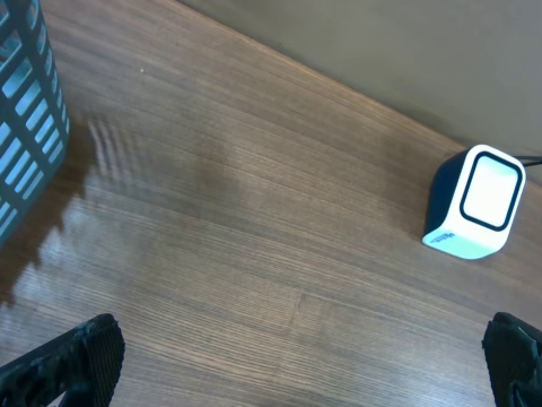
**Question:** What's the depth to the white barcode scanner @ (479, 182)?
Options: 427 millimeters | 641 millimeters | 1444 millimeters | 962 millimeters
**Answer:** 427 millimeters

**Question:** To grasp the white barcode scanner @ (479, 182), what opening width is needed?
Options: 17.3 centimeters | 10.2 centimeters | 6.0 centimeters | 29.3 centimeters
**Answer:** 10.2 centimeters

